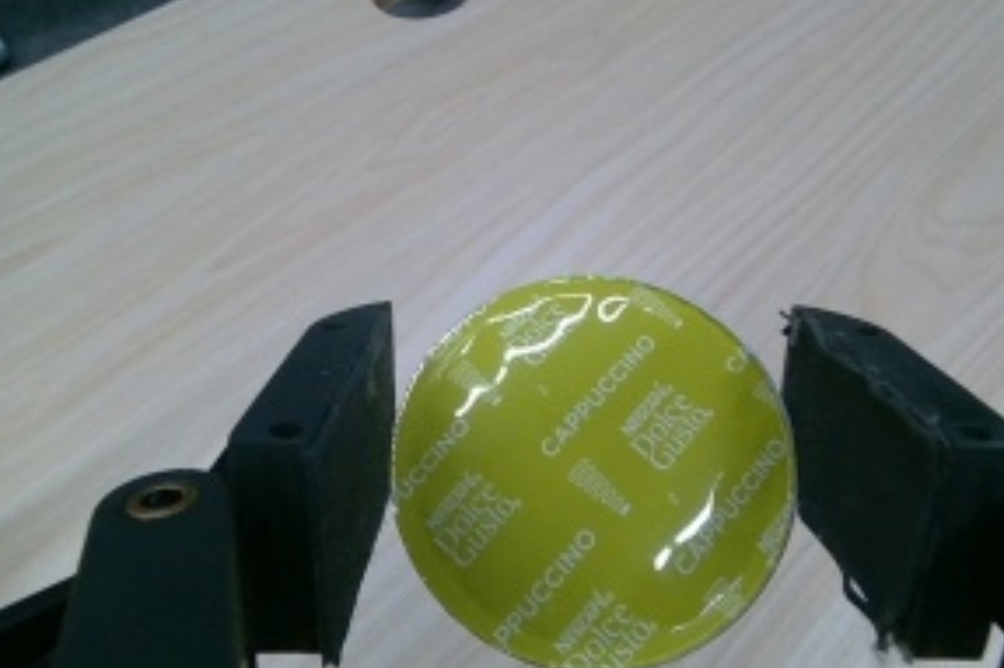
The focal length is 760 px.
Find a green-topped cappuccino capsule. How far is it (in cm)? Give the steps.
Location: (592, 438)
Endpoints: (397, 473), (792, 473)
Apparent size = 792 - 397 = 395 px
Physical size ≈ 4.5 cm
Depth = focal length × physical size / apparent size = 760 × 4.5 / 395 = 8.7 cm
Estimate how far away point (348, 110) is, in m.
0.33
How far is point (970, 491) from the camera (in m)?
0.07
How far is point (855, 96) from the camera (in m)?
0.32
